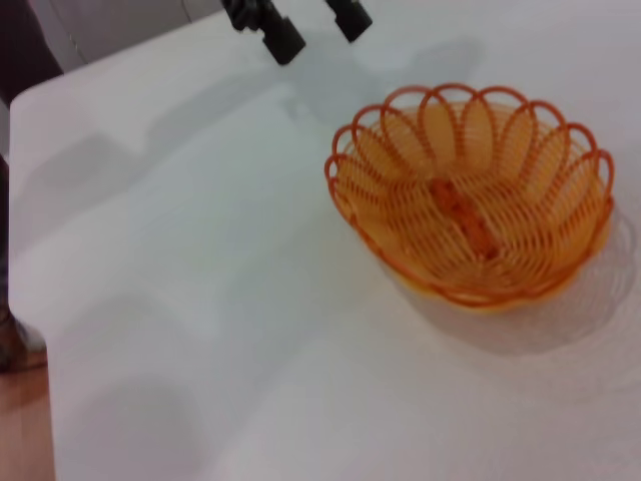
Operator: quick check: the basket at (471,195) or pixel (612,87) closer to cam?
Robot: The basket at (471,195) is closest.
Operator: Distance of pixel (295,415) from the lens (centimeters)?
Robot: Roughly 31.4 centimetres.
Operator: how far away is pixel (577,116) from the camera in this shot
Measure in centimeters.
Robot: 45.1 centimetres, roughly.
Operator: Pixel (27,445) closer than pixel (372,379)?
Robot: No
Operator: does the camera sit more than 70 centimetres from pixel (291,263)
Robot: No
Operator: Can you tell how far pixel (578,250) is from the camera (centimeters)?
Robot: It's 29.5 centimetres away.
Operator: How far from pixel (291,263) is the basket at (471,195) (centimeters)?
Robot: Roughly 12.4 centimetres in a straight line.
